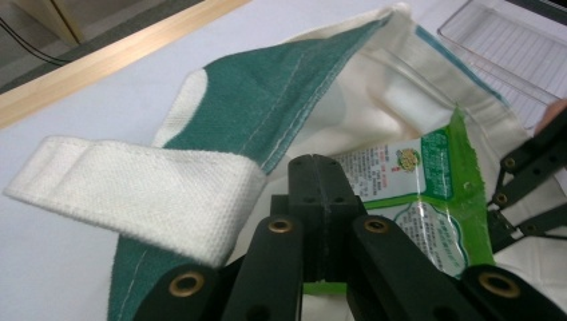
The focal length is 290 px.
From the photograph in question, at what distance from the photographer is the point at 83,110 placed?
0.284 metres

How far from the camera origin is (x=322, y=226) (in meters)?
0.078

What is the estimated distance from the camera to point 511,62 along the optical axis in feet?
1.228

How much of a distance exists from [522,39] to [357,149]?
371mm

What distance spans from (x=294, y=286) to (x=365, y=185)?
15.8 cm

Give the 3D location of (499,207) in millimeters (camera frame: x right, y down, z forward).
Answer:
(134, 29, 179)

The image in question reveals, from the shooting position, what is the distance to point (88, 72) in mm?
328

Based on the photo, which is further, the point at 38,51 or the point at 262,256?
the point at 38,51

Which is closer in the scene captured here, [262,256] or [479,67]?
[262,256]

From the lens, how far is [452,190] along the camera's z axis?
0.567 ft

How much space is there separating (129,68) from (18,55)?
128.1 centimetres

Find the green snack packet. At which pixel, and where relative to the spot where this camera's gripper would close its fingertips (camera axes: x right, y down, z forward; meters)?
(417, 201), offset (0.072, 0.017, 0.063)

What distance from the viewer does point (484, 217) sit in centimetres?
15.6

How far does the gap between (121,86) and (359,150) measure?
0.830 feet

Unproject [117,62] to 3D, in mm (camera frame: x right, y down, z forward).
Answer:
(-197, -116, 340)

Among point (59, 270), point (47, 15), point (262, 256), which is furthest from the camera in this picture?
point (47, 15)

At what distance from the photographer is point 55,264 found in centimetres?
20.9

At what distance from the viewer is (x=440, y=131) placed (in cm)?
19.3
